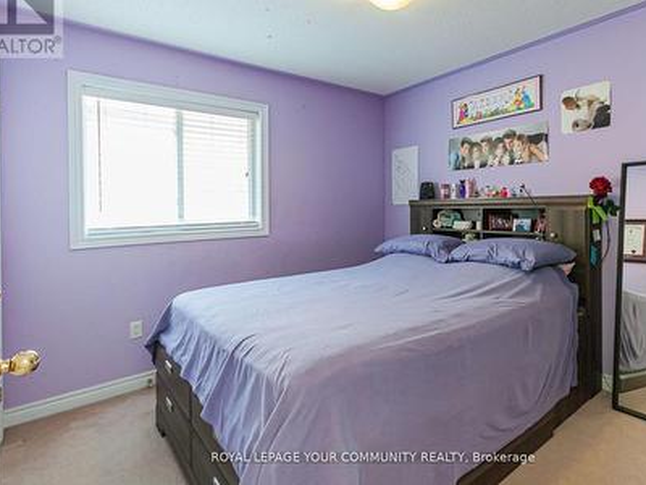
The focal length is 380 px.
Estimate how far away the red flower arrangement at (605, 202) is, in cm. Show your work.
Opposite edges: (594, 177), (605, 221)
Real size ≈ 28.7 cm
Apparent size = √((605 − 594)² + (221 − 177)²) = 45 px
Distance from the camera = focal length × real size ÷ apparent size = 380 × 28.7 ÷ 45 = 242.4 cm
